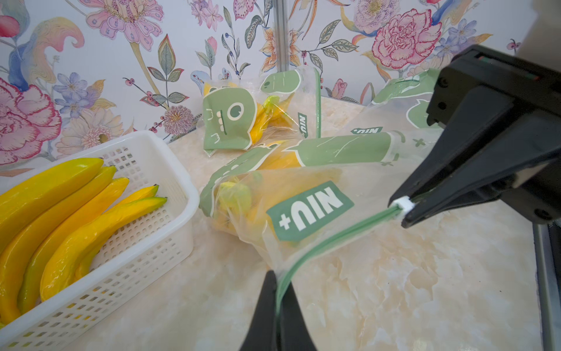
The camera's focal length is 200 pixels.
Along the camera's viewing axis, the surface at <48, 85> is fourteen inches out.
Between the surface at <217, 261> and the surface at <469, 143>, the more distant from the lens is the surface at <217, 261>.
The distance from the camera to the surface at <377, 113> is eighteen inches.
Given the surface at <340, 324> and the surface at <129, 210>, the farther one from the lens is the surface at <129, 210>.
From the surface at <377, 113> to the surface at <236, 115> it is thirteen inches.
The surface at <236, 115> is at a depth of eighteen inches.
The direct distance between the surface at <129, 210> and the surface at <340, 324> works out to thirteen inches.
